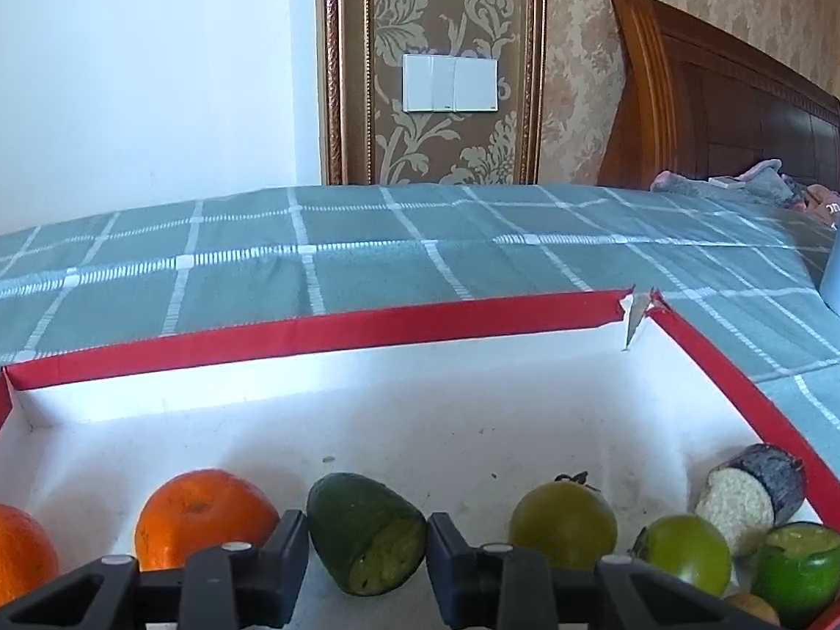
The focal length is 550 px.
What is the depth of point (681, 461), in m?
0.206
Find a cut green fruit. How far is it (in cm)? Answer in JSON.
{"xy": [365, 533], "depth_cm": 14.0}
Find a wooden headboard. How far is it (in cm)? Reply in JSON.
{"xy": [707, 103], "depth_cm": 93.9}
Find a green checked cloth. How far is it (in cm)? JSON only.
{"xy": [279, 238], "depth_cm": 41.4}
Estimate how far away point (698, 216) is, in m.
0.534
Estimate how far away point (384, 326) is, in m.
0.240
